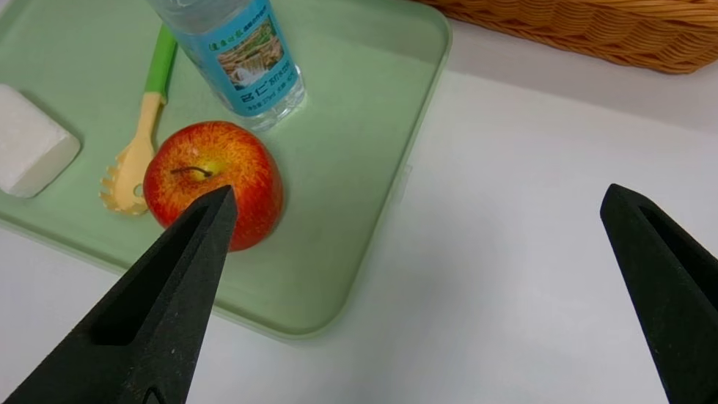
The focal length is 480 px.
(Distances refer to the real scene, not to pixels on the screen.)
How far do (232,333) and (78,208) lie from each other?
0.511 feet

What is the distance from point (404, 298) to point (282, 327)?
3.14 inches

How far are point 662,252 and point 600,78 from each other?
0.300 m

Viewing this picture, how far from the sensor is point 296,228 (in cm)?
32.6

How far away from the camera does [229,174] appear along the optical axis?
0.272 meters

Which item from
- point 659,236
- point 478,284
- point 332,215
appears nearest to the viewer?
point 659,236

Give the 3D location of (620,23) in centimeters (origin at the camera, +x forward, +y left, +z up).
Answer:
(29.3, -16.3, 11.1)

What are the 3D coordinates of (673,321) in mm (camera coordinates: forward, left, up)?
(81, -56, -21)

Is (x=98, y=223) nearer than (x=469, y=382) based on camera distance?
No

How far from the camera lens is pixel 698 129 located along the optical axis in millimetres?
317

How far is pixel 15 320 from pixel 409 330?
10.67 inches

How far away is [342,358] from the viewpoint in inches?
11.46

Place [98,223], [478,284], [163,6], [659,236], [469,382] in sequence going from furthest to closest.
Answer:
[98,223], [478,284], [469,382], [163,6], [659,236]

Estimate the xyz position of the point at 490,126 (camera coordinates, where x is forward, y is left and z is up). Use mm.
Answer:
(338, -94, 54)

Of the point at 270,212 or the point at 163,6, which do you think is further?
the point at 270,212

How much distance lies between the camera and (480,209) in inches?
12.42

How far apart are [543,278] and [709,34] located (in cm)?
16.8

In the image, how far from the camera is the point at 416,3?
0.370 m

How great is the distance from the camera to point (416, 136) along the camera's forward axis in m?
0.341

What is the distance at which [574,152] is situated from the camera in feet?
1.057

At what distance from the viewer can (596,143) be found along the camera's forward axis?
0.322 metres

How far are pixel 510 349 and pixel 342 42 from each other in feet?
0.849

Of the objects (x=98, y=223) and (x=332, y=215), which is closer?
(x=332, y=215)
